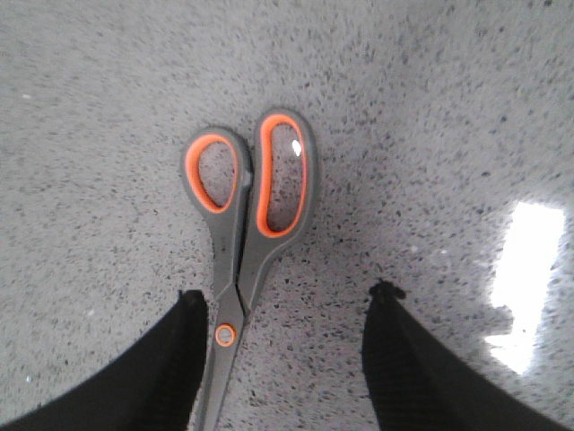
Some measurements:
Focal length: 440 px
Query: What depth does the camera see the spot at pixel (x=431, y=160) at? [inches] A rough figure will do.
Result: Its depth is about 8 in.
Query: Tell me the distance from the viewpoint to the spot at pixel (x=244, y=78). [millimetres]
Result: 248 mm.
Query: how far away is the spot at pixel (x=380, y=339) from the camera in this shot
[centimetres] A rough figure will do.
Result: The depth is 10 cm.
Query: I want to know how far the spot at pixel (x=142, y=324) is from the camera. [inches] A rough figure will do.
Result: 10 in from the camera.
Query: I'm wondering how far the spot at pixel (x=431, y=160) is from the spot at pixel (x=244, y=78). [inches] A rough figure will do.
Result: Roughly 4 in in a straight line.
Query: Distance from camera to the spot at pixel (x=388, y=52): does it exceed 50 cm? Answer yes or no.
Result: no
